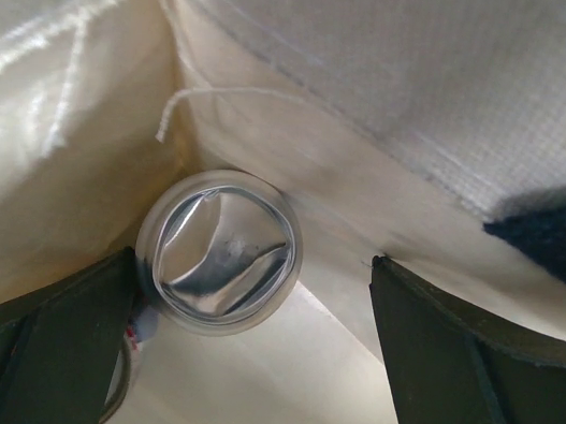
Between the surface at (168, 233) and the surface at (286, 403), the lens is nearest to the surface at (168, 233).
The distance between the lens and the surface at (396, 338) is 11.8 cm.
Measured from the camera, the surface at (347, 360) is 29.2 cm away.
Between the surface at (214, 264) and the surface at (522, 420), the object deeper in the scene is the surface at (214, 264).
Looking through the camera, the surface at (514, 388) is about 6.2 cm away.
